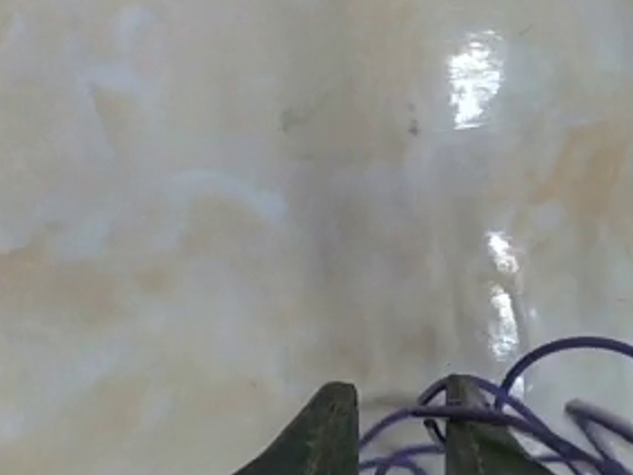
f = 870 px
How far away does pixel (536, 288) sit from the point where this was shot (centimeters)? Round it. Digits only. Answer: 17
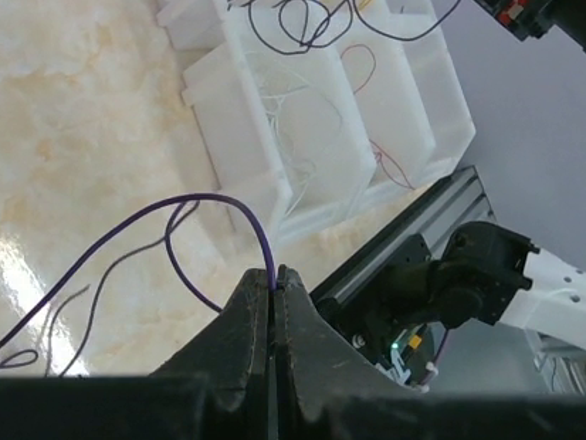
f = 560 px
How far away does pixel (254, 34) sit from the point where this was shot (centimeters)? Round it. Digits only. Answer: 44
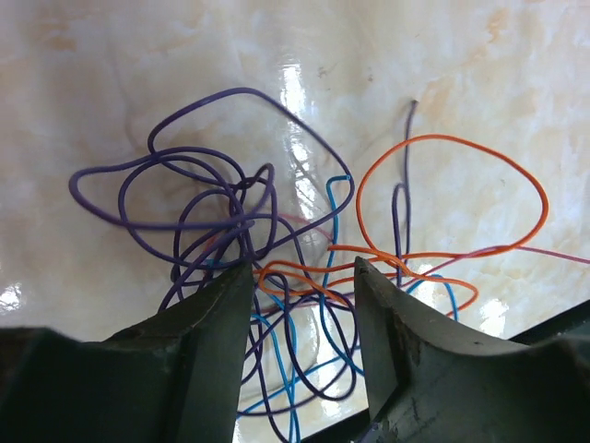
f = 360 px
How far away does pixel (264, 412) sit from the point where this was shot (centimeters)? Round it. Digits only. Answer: 19
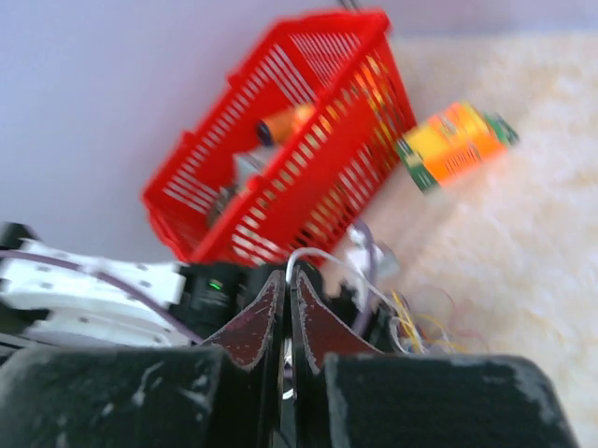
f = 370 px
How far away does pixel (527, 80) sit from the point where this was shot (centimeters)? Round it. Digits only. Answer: 59
